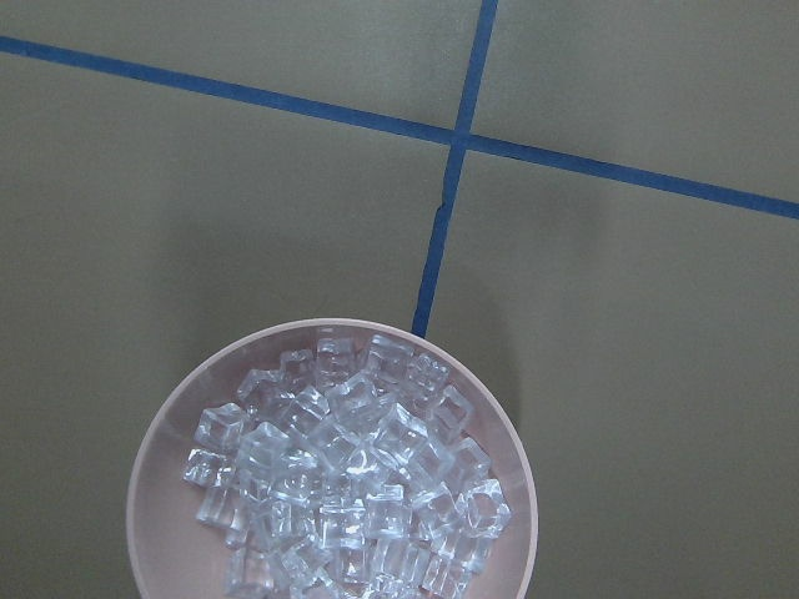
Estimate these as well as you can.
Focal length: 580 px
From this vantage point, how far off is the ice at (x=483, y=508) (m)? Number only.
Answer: 0.322
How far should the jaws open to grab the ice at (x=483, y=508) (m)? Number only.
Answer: 0.024
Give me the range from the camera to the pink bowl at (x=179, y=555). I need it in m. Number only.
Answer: 0.316
